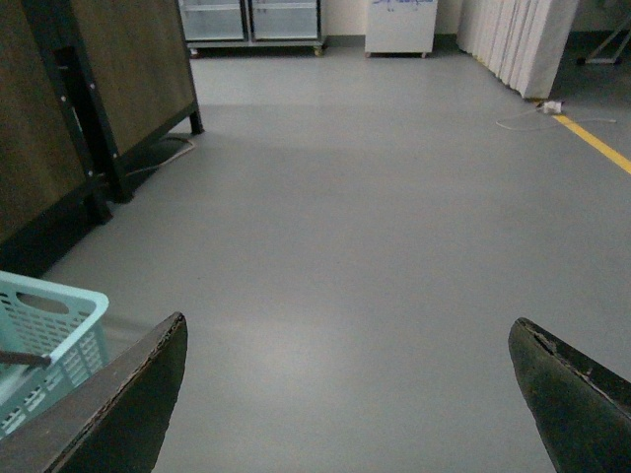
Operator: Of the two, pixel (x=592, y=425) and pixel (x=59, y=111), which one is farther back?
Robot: pixel (x=59, y=111)
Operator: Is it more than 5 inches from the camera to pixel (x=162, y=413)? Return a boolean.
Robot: false
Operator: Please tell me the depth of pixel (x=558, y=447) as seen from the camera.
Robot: approx. 3.3 inches
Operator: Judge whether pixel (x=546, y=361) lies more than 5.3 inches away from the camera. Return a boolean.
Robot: false
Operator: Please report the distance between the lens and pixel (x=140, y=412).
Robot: approx. 3.0 inches
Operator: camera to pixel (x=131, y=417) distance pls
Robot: approx. 2.9 inches
